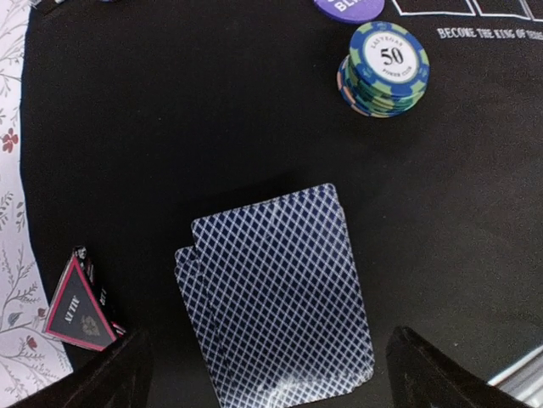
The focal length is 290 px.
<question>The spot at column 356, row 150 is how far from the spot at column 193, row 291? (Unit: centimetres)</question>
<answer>10.2 cm</answer>
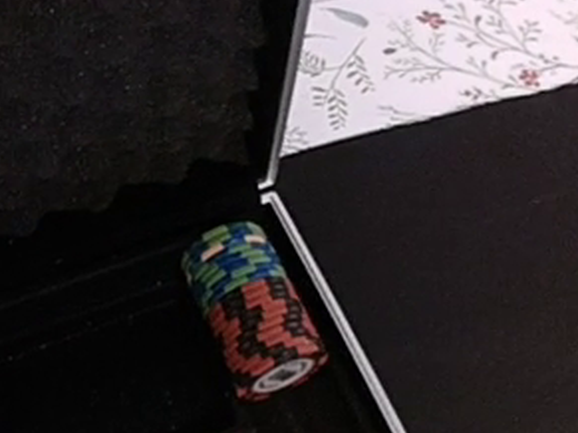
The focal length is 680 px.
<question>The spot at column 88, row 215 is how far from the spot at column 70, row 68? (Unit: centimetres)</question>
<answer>9.1 cm</answer>
